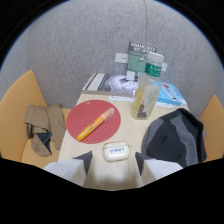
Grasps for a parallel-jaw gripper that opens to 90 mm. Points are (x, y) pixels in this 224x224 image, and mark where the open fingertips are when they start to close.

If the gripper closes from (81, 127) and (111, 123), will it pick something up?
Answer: Yes

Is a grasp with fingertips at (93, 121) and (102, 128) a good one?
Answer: Yes

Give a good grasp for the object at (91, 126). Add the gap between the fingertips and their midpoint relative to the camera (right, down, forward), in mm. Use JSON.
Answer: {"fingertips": [[91, 118], [106, 129]], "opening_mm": 61, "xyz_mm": [-38, 32, 248]}

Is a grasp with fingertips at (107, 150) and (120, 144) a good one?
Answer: No

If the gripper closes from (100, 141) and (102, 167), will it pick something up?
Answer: No

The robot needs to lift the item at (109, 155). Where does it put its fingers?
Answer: [[114, 139], [118, 165]]

